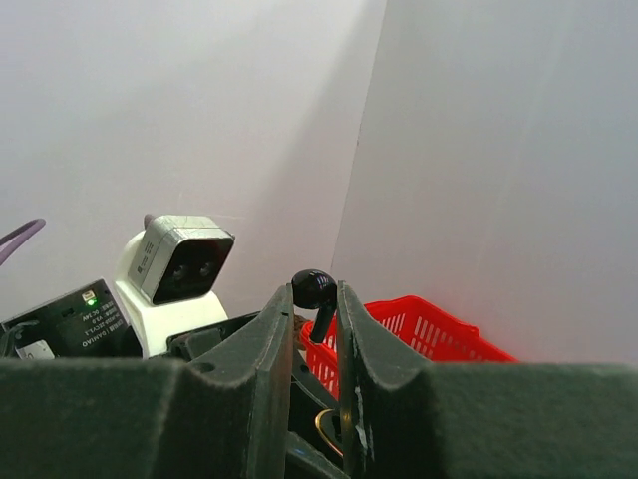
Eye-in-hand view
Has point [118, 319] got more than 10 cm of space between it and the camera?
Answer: yes
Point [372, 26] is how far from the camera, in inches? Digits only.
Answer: 34.0
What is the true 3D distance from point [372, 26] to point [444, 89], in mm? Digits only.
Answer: 235
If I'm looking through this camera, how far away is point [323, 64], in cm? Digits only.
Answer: 83.0
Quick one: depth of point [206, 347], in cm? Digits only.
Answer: 17.9
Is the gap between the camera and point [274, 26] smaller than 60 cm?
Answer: no
